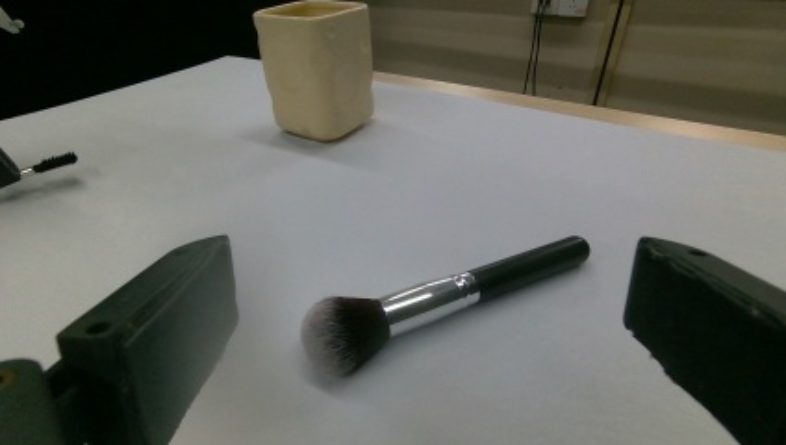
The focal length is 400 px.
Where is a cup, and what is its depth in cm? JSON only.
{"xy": [316, 32], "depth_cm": 31.5}
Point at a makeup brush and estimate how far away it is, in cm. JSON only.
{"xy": [351, 325], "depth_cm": 17.7}
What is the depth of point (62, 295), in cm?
22.8
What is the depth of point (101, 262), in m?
0.251
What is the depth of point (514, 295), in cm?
21.6
